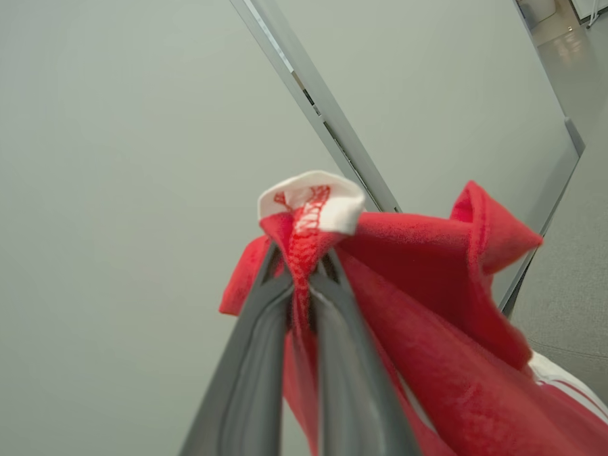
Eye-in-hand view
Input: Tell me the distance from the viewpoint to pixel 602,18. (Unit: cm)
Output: Roughly 245.6 cm.
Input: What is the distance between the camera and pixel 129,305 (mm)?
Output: Roughly 500 mm.
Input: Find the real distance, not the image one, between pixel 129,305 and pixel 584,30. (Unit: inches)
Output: Roughly 138.8 in.
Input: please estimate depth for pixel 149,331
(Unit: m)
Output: Roughly 0.512 m.
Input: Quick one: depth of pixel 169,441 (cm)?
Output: Roughly 50.9 cm.
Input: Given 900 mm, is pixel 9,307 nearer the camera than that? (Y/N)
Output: Y.
